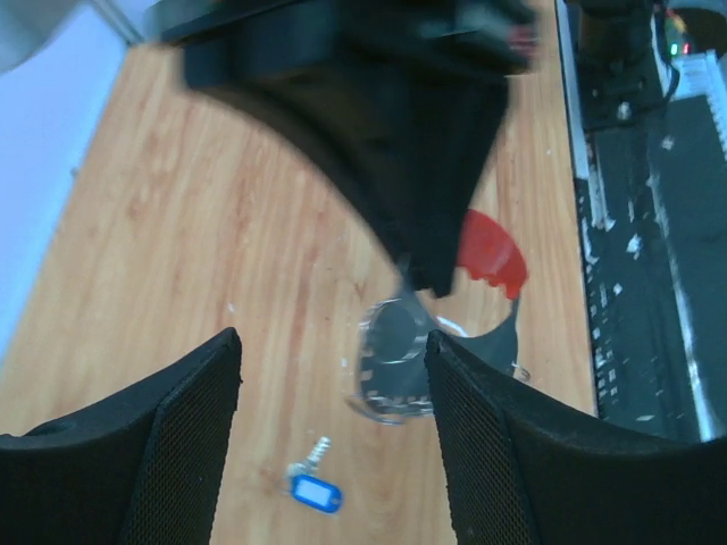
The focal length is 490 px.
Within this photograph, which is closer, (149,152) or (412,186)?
(412,186)

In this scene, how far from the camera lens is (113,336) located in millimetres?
576

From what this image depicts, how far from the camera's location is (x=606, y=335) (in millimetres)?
406

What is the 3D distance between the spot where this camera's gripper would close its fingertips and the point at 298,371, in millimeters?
342

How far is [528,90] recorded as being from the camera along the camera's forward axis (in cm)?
54.0

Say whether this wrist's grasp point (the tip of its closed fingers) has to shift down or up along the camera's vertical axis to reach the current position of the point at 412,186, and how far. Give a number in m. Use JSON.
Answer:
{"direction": "up", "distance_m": 0.046}

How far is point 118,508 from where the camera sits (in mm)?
63

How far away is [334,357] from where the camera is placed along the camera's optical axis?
47.2 cm

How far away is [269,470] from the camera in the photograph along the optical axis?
1.450ft

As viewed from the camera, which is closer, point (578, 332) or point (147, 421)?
point (147, 421)

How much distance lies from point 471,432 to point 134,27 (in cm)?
102.4

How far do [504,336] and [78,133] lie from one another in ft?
2.667

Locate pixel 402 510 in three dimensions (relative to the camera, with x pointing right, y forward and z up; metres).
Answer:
(0.031, 0.394, -0.192)

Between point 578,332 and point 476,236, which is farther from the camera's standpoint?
point 578,332

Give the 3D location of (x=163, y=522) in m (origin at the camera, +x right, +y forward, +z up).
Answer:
(-0.034, 0.080, -0.042)

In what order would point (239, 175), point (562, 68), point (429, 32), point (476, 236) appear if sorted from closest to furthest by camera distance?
point (429, 32), point (476, 236), point (562, 68), point (239, 175)

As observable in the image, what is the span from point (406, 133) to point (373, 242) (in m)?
0.386

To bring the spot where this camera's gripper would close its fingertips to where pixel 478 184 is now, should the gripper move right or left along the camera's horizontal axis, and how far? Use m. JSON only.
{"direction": "right", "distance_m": 0.051}

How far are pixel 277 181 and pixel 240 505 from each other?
1.196 feet

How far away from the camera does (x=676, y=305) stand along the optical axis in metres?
0.399

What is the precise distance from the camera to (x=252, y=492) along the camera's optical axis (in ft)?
1.438

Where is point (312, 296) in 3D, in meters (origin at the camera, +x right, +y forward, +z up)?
(-0.054, 0.511, -0.026)

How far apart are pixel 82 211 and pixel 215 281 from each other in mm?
305

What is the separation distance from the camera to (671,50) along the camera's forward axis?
1.653 feet

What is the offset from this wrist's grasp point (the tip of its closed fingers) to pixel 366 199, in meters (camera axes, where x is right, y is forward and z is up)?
(0.011, 0.011, 0.044)

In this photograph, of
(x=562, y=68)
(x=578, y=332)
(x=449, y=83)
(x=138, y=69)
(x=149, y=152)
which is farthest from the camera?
(x=138, y=69)
